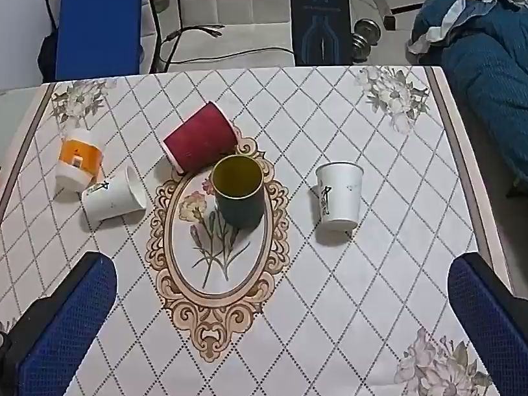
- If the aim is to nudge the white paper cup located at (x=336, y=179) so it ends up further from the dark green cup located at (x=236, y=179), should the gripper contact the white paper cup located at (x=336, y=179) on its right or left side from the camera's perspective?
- left
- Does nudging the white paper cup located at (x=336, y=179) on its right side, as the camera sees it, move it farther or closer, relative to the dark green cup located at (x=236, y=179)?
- closer
